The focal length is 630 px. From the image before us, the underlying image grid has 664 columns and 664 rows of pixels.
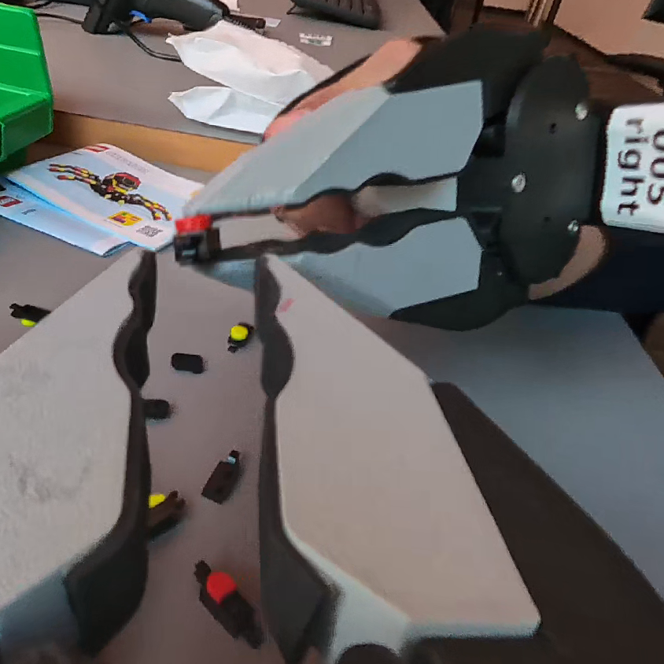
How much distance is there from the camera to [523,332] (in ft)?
1.22

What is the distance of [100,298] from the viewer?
10.7 centimetres

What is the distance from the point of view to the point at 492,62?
199 mm

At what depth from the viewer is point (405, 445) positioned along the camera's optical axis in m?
0.09

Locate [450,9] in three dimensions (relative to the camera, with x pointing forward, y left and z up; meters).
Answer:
(2.679, -0.451, 1.324)

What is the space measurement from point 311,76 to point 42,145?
0.21 metres

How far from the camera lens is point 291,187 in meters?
0.15

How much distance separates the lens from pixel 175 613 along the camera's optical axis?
187 mm

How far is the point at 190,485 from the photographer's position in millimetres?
228

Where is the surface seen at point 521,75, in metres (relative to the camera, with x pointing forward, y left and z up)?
(0.211, -0.056, 0.081)

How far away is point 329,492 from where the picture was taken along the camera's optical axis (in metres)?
0.08

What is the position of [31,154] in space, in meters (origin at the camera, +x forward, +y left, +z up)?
(0.440, 0.227, 0.137)

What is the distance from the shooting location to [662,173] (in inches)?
8.80

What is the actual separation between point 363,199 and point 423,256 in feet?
0.13
